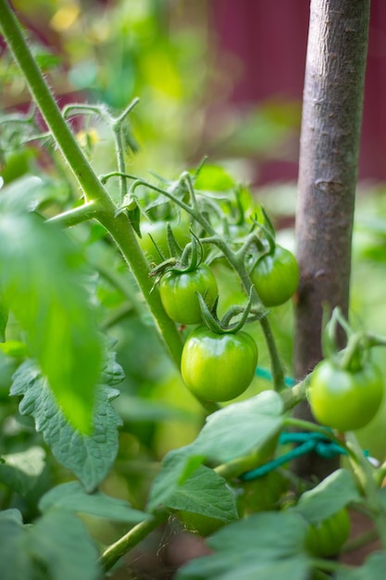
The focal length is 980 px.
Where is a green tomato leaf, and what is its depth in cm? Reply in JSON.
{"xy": [219, 441], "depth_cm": 46.5}
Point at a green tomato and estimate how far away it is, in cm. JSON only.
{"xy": [218, 363], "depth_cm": 51.5}
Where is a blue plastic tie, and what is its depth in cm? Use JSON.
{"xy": [297, 451], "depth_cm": 60.5}
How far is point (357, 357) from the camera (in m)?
0.461
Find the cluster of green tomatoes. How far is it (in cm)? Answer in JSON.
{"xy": [229, 341], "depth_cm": 52.0}
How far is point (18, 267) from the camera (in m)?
0.424
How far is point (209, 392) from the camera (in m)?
0.523
